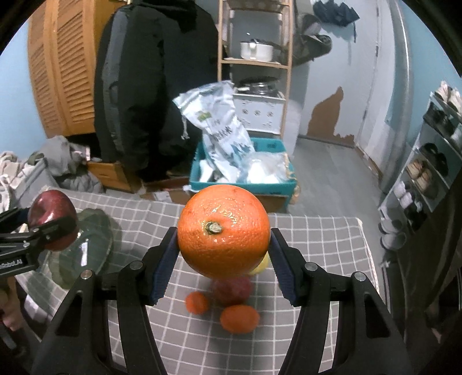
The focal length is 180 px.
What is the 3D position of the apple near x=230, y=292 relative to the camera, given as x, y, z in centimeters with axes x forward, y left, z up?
(26.2, -1.1, -17.7)
